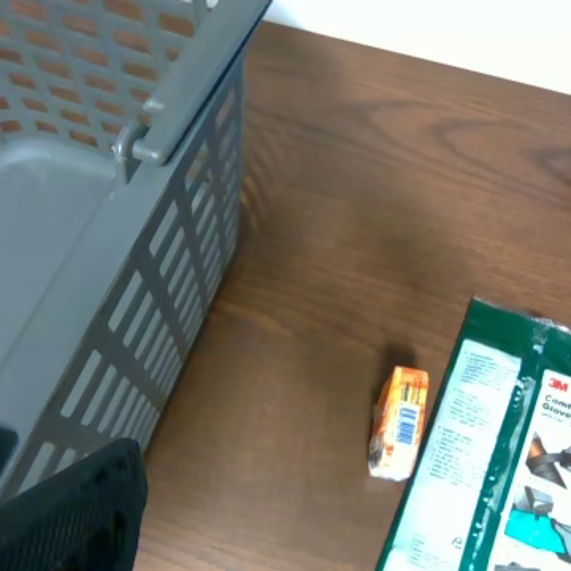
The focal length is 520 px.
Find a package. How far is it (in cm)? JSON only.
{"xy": [398, 422], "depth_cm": 36.2}
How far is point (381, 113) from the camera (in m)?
0.54
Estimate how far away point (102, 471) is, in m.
0.08
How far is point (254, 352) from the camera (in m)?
0.42
